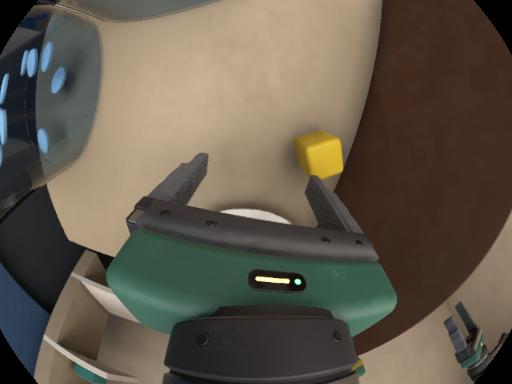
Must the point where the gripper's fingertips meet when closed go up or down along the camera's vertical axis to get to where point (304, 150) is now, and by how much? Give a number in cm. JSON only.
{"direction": "up", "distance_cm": 2.8}

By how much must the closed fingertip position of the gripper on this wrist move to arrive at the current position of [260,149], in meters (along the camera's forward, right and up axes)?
(0.049, 0.003, 0.039)

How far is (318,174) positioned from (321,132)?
6.1cm

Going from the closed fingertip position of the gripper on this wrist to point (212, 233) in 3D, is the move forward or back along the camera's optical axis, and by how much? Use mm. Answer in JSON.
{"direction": "back", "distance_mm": 121}

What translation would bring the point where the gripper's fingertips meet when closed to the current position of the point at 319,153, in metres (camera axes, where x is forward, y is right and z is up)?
(0.002, 0.069, 0.024)

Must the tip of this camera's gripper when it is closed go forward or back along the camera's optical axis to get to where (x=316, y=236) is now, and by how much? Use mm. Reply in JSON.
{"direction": "back", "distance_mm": 111}

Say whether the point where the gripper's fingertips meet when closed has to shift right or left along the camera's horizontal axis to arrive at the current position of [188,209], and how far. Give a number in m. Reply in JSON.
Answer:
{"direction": "left", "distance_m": 0.033}

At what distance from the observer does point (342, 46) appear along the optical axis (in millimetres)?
164

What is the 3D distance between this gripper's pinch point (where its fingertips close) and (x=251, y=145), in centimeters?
6.3

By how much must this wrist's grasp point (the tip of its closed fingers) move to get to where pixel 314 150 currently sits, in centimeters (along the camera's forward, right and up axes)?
(-0.1, 6.2, 2.7)

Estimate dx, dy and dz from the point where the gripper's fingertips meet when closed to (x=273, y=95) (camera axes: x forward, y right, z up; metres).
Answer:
(0.014, 0.019, 0.103)

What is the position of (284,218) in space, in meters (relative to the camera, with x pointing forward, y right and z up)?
(0.298, 0.049, -0.046)

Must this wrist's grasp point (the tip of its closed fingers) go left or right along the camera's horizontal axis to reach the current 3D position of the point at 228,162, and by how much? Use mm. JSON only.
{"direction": "left", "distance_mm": 41}

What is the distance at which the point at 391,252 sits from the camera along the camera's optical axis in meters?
0.146

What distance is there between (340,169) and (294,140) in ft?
0.233

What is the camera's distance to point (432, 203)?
10.5 centimetres

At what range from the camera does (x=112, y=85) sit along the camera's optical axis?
0.508 feet

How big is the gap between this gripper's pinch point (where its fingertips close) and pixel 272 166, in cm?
6.9

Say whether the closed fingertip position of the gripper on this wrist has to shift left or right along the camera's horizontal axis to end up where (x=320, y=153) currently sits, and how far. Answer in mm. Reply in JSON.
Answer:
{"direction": "right", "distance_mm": 70}

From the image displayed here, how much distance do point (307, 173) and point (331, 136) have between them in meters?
0.055
